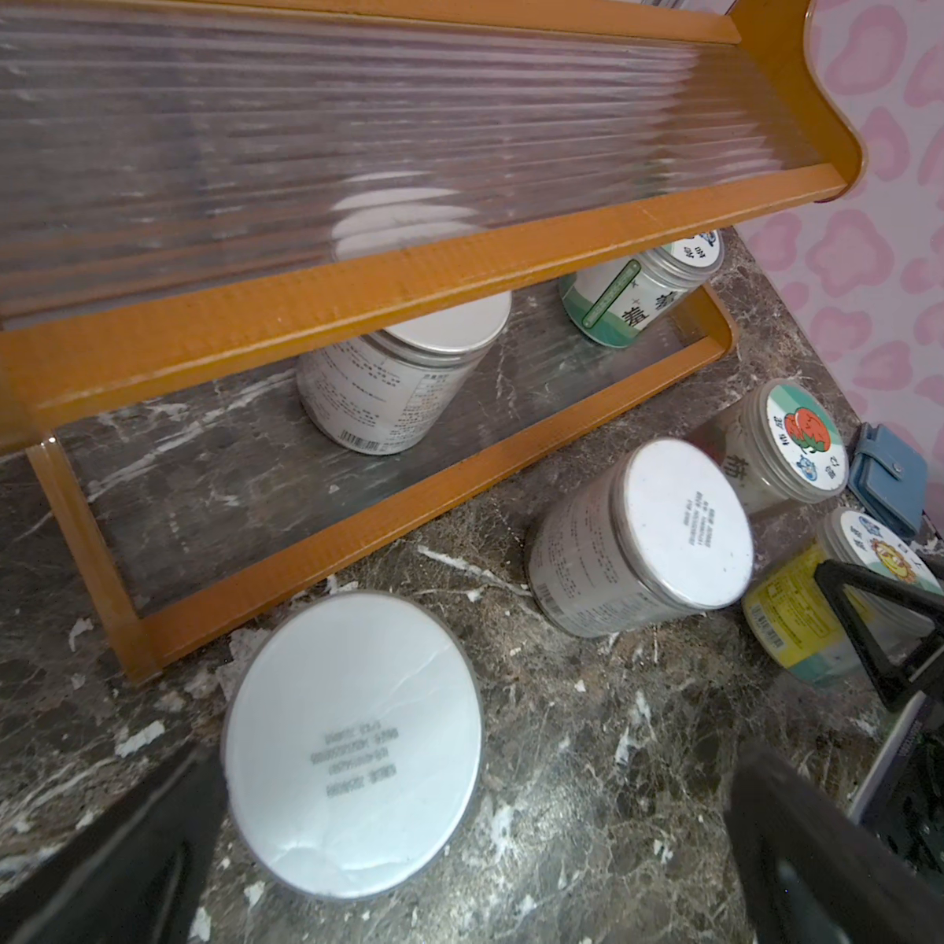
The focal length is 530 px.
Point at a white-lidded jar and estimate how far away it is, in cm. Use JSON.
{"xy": [639, 555], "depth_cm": 25.0}
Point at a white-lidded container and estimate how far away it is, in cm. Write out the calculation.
Position in the image: (355, 719)
Edges: (238, 691), (469, 800)
Size in the image = √((469 − 238)² + (800 − 691)²) = 255 px
Actual size ≈ 8.2 cm
Depth = focal length × actual size ÷ size in the image = 530 × 8.2 ÷ 255 = 17.0 cm
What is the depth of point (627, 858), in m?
0.29
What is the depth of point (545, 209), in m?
0.21
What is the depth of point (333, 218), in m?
0.17
